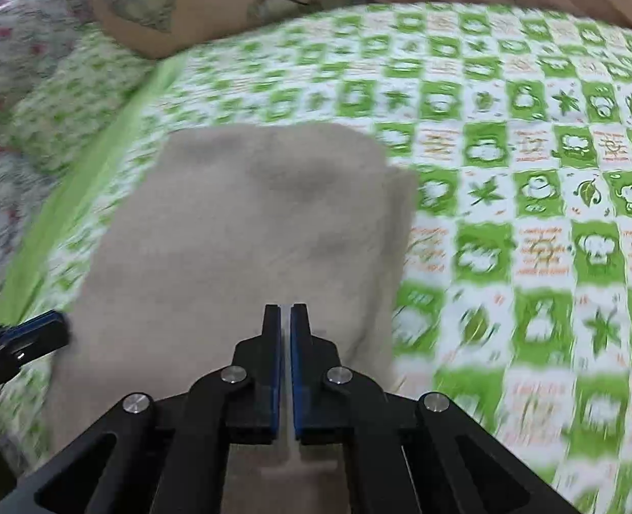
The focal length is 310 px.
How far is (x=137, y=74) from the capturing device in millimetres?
494

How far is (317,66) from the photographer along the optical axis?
0.30m

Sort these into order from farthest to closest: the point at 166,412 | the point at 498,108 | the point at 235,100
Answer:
1. the point at 235,100
2. the point at 498,108
3. the point at 166,412

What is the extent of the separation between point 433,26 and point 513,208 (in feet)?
0.80

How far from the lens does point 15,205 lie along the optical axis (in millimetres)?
401

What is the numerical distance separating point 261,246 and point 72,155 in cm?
56.7

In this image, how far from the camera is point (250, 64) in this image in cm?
35.9

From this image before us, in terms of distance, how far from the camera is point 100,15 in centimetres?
40.3

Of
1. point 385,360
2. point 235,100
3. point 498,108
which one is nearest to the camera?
point 385,360

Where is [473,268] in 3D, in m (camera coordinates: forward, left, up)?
(0.172, -0.094, -0.008)

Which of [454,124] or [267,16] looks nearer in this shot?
[454,124]

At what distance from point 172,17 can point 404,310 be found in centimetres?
59.1

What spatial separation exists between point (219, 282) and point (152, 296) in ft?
0.15

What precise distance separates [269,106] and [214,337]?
0.842ft

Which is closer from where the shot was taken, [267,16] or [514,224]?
[514,224]

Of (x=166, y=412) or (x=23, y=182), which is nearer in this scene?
(x=166, y=412)

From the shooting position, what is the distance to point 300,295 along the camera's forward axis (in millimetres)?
152

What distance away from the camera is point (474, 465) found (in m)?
0.05

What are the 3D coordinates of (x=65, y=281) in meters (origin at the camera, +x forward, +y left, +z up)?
(0.294, 0.301, -0.037)

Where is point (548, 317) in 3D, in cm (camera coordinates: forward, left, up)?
(13.5, -12.7, -3.5)

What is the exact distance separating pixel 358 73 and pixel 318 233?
8.17 inches

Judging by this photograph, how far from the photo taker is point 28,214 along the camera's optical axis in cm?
42.8

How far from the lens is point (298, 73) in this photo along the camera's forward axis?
31.0cm
